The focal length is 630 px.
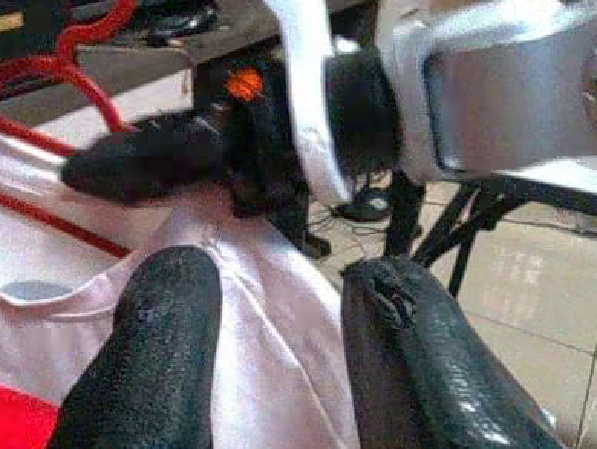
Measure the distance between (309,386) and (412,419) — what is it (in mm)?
215

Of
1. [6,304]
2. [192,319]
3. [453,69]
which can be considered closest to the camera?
[192,319]

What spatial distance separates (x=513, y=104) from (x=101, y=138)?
159 millimetres

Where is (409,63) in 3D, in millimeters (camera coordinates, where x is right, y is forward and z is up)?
(37, 213, 54)

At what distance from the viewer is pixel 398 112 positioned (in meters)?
0.221

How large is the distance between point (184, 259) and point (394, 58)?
15.0 centimetres

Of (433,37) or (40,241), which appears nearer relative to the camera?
(433,37)

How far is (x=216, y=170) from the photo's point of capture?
235 millimetres

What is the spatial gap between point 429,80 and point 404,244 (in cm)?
50.5

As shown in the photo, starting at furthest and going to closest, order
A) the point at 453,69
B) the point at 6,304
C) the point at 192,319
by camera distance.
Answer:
1. the point at 6,304
2. the point at 453,69
3. the point at 192,319

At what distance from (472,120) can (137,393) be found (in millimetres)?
175

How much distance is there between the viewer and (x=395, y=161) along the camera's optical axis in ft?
0.763

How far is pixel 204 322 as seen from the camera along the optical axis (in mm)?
77

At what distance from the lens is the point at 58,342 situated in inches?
11.48

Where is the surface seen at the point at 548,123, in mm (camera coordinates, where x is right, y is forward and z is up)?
(80, 208, 32)

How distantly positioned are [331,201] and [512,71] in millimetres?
73

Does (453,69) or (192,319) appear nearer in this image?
(192,319)

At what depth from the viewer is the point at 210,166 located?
0.763ft

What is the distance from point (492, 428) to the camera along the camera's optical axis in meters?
0.062

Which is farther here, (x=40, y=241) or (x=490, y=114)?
(x=40, y=241)

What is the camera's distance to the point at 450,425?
0.063m

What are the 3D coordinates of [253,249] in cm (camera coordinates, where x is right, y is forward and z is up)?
(-2.0, 26.7, -1.1)

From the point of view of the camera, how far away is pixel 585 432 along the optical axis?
119.8 cm
